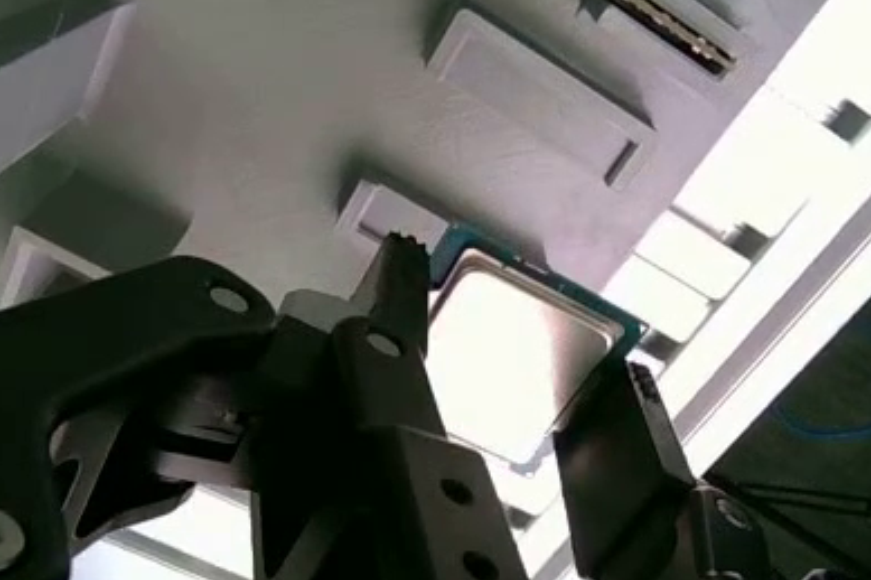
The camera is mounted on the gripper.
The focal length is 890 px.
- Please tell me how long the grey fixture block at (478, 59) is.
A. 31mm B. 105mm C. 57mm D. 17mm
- C. 57mm
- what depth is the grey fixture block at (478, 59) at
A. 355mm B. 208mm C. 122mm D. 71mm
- B. 208mm
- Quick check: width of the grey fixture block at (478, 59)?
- 16mm
